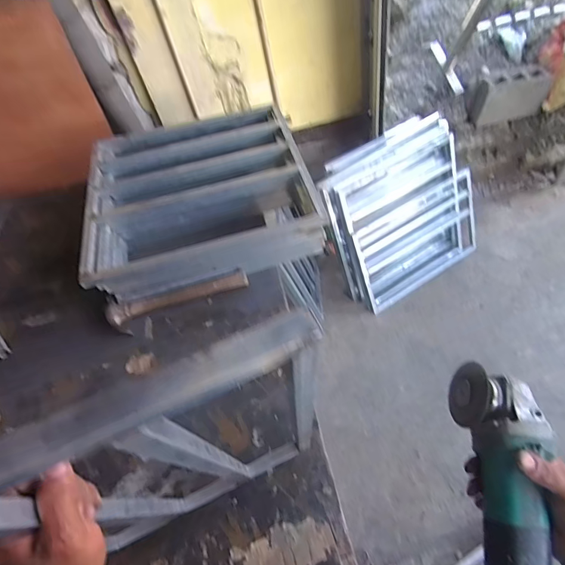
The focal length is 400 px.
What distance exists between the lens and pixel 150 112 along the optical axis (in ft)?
5.326

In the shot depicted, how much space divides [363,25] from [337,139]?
462 mm

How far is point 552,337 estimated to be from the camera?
151.1 cm

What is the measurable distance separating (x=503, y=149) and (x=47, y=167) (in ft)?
6.889

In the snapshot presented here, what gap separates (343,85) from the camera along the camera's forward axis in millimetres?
1726

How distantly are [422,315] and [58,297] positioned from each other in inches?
52.21

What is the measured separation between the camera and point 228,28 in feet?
4.854

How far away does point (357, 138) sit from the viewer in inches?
73.58

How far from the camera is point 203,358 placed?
21.9 centimetres

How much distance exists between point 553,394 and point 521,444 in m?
1.300

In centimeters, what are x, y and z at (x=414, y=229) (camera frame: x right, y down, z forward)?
(60.9, -24.0, 179.7)

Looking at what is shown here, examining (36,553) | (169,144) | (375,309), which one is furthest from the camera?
(375,309)

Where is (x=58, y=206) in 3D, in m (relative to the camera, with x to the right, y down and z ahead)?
(-0.650, -0.216, 1.237)

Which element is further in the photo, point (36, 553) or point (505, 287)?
point (505, 287)

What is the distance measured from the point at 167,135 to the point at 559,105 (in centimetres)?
194.8

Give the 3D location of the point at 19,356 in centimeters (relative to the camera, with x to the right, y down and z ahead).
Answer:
(-57.4, 16.7, 90.9)

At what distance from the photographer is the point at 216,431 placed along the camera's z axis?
747 millimetres

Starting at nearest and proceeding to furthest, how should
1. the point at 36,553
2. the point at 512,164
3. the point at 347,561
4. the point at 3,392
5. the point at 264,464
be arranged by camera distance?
the point at 36,553 → the point at 347,561 → the point at 264,464 → the point at 3,392 → the point at 512,164

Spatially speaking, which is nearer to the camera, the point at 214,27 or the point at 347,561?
the point at 347,561

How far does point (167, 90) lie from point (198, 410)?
1.252 metres

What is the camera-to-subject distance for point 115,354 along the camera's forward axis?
0.882 meters

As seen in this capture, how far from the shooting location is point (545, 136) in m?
2.029

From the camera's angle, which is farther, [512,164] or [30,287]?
[512,164]
